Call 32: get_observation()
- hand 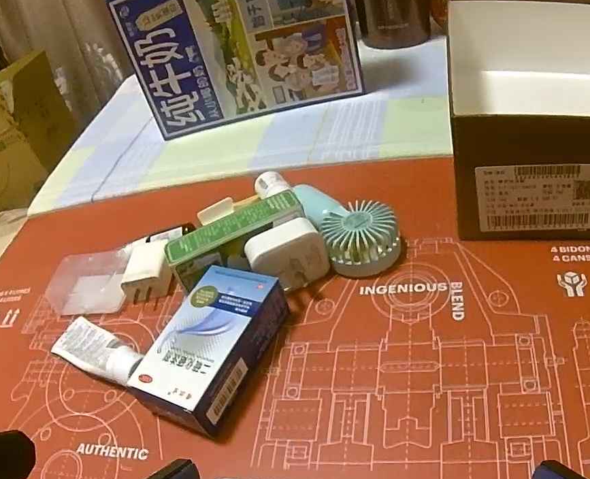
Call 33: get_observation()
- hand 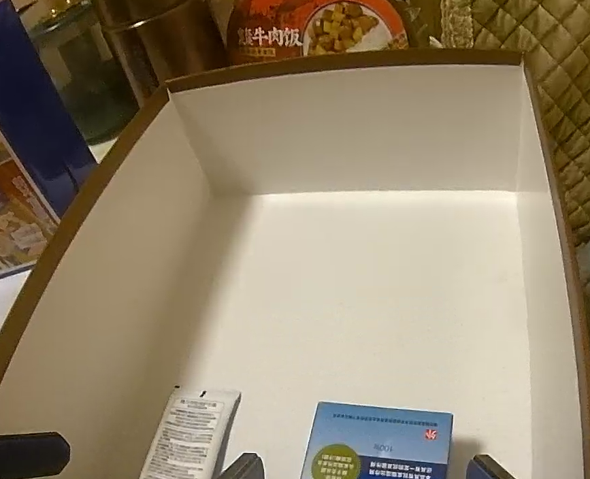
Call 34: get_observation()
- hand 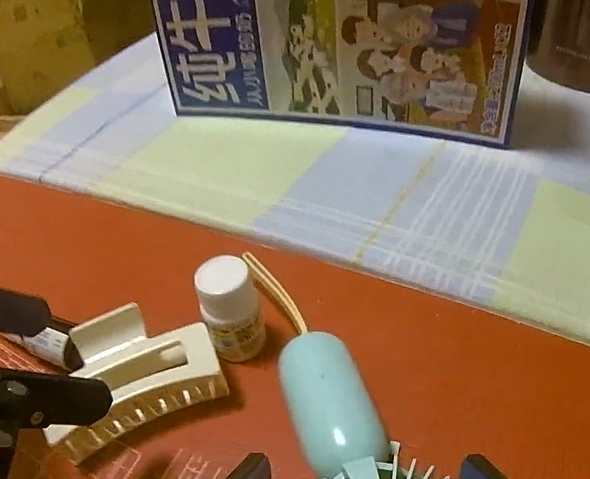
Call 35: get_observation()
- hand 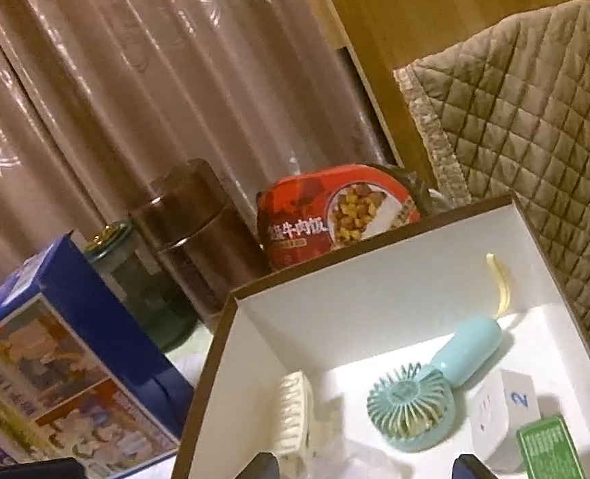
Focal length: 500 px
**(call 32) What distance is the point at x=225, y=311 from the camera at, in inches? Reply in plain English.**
Close to 13.9 inches.

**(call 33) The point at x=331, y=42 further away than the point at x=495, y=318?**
Yep

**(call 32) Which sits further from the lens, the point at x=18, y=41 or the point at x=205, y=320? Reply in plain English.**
It would be the point at x=18, y=41.

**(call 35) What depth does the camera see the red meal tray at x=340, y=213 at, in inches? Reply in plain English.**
About 20.9 inches.

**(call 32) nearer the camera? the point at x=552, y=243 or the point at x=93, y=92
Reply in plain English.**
The nearer one is the point at x=552, y=243.

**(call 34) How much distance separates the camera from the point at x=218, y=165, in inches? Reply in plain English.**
The depth is 14.5 inches.

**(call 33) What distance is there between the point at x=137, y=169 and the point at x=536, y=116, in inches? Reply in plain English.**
About 9.4 inches, straight-line.

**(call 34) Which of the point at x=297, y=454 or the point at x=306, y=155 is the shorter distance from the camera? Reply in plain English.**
Closer: the point at x=297, y=454

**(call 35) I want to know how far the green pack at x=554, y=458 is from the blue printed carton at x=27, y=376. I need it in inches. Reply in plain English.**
approx 16.7 inches

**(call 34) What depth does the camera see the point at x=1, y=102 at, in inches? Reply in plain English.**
The point at x=1, y=102 sits about 49.5 inches away.

